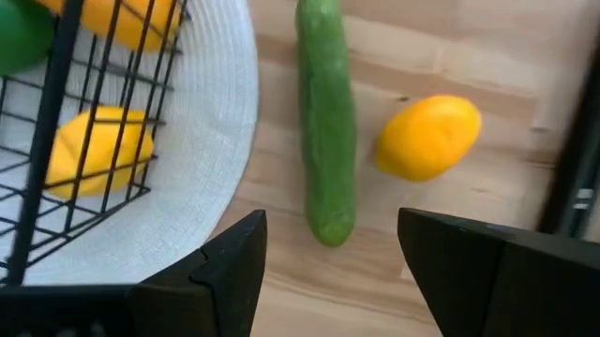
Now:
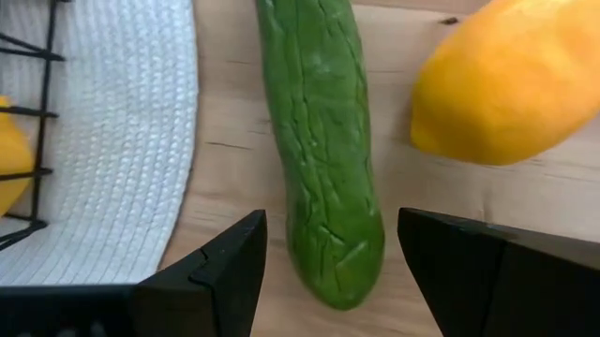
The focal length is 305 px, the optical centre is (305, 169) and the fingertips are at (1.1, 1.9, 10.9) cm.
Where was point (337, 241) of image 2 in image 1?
[333, 212]
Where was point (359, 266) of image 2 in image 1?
[342, 225]
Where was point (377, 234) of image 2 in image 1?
[352, 211]
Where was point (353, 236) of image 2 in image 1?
[341, 210]
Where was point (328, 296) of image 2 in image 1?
[326, 238]
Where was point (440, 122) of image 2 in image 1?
[390, 159]
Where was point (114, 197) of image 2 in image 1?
[195, 176]
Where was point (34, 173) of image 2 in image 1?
[153, 159]
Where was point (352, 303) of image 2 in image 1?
[337, 243]
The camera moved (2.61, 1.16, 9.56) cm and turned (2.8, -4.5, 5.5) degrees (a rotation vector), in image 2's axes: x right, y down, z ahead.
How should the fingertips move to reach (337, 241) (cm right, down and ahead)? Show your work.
Same point in image 1: (333, 212)
Lens distortion: small
Corrected for the turn = (333, 212) rotated by (-2.8, 4.5, -5.5) degrees = (362, 224)
Parallax in x = 362 - 337 = 25 px
Pixels from centre = 362 - 305 = 57 px
Depth = (focal length × move right - pixels from centre × move ahead) / parallax = (305 × 2.61 - 57 × 9.56) / 25 = (796.05 - 544.92) / 25 = 251.13 / 25 = 10.0 cm
Right of the camera = (x - centre x) × depth / focal length = (337 - 305) × 10.0 / 305 = 1.0 cm
Down from the camera = (y - centre y) × depth / focal length = (241 - 169) × 10.0 / 305 = 2.4 cm
Offset = (right, down, depth) - fingertips = (1.0, 2.4, 10.0) - (1.1, 1.9, 10.9) = (-0.1, 0.5, -0.9) cm
Would closing now pinch that exact spot? yes
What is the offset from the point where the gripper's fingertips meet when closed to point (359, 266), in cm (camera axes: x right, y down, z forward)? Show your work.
Same point in image 1: (342, 225)
Lens distortion: small
Corrected for the turn = (342, 225) rotated by (-2.8, 4.5, -5.5) degrees = (373, 236)
Parallax in y = 236 - 266 = -30 px
Pixels from centre = 236 - 169 = 67 px
Depth = (focal length × move down - pixels from centre × move ahead) / parallax = (305 × 1.16 - 67 × 9.56) / (-30) = (353.8 - 640.52) / (-30) = -286.72 / (-30) = 9.6 cm
Right of the camera = (x - centre x) × depth / focal length = (359 - 305) × 9.6 / 305 = 1.7 cm
Down from the camera = (y - centre y) × depth / focal length = (266 - 169) × 9.6 / 305 = 3.1 cm
Offset = (right, down, depth) - fingertips = (1.7, 3.1, 9.6) - (1.1, 1.9, 10.9) = (0.6, 1.2, -1.3) cm
Would closing now pinch that exact spot? yes
